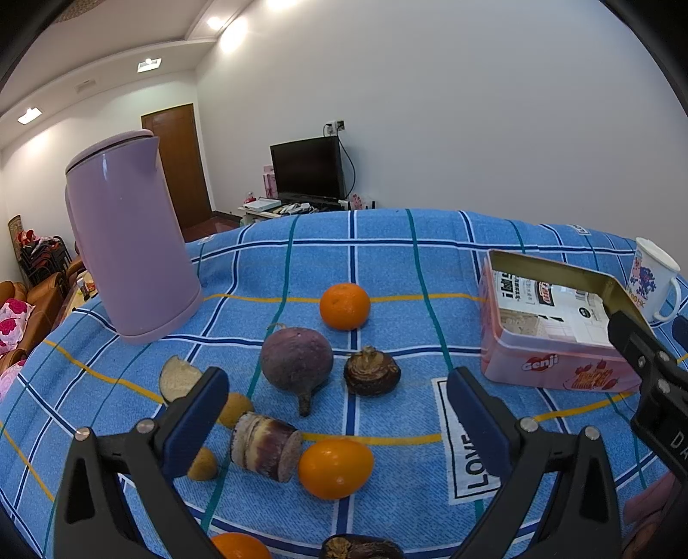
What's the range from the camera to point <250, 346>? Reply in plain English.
23.0 cm, roughly.
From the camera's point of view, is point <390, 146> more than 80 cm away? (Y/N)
Y.
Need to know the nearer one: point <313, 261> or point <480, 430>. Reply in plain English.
Should be point <480, 430>.
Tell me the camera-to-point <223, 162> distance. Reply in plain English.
Point <223, 162> sits about 300.6 cm away.
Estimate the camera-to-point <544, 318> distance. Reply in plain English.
21.8 cm, roughly.
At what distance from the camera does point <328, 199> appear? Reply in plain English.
Approximately 173.0 cm.
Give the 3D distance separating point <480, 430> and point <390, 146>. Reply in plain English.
Estimated: 161.6 cm.
